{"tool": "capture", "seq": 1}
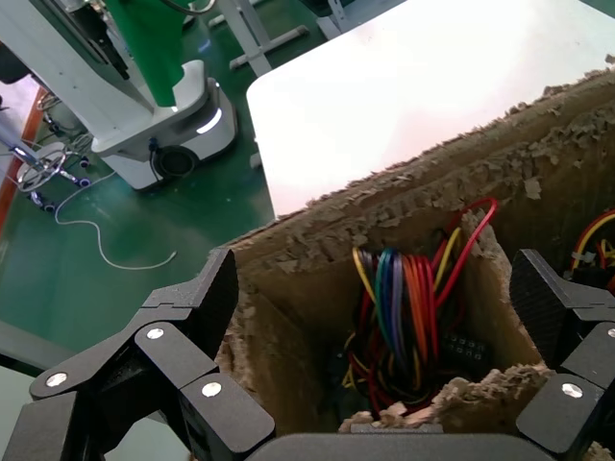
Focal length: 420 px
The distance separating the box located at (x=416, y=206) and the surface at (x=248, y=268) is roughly 91 mm.
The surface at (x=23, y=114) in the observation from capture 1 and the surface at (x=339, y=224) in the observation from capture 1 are 4105 mm apart.
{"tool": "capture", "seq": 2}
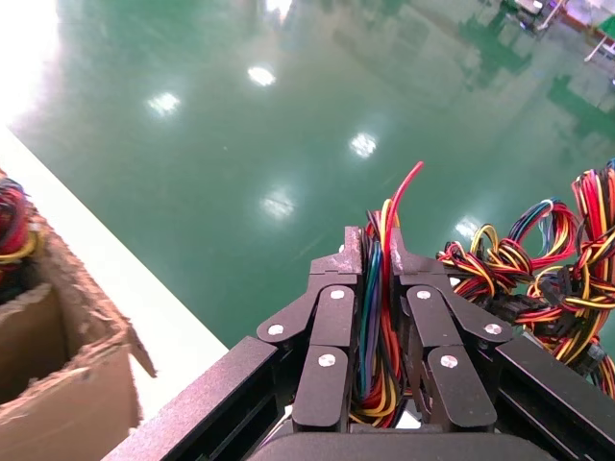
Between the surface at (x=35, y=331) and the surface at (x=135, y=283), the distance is 248 mm.
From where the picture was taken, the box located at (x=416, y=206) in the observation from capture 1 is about 202 mm away.
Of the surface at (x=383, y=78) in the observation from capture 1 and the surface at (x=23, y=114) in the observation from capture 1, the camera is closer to the surface at (x=383, y=78) in the observation from capture 1.
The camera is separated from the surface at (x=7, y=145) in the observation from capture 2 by 748 mm.
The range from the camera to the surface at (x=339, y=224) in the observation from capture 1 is 206 mm.
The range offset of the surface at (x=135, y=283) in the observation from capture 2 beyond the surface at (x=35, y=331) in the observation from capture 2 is 248 mm.
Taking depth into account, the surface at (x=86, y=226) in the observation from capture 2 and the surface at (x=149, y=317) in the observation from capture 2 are 188 mm apart.
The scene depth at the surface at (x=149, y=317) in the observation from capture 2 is 588 mm.
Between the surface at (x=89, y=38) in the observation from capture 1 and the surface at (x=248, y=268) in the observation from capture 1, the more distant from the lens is the surface at (x=89, y=38) in the observation from capture 1.
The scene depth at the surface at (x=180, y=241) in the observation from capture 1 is 1959 mm.
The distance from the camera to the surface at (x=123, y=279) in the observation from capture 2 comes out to 616 mm.
